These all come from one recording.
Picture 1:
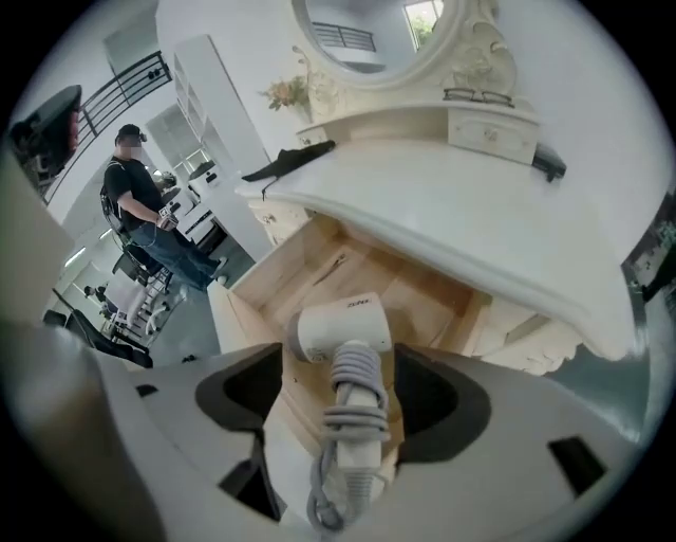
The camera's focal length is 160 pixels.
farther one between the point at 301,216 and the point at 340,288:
the point at 301,216
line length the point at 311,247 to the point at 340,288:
112 mm
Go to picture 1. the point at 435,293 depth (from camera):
216 mm
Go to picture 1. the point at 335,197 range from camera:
204 mm
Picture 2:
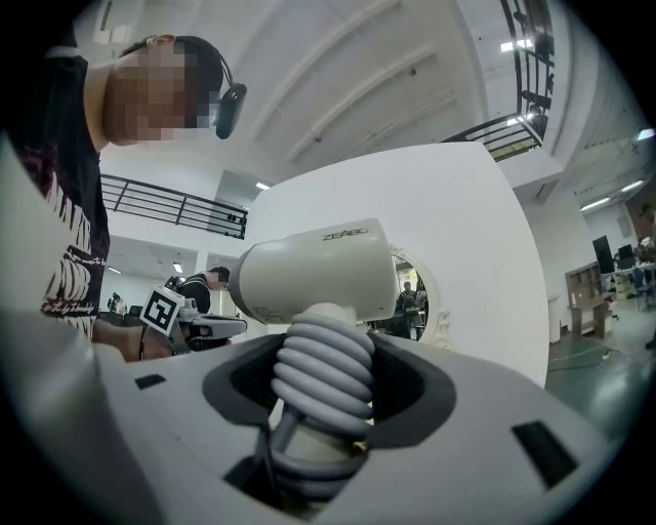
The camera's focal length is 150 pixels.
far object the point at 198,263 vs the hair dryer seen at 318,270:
the point at 198,263
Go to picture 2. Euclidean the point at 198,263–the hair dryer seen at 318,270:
3453 mm
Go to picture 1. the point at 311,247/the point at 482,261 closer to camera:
the point at 482,261
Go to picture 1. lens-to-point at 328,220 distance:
330 mm
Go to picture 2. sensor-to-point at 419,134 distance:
3750 mm
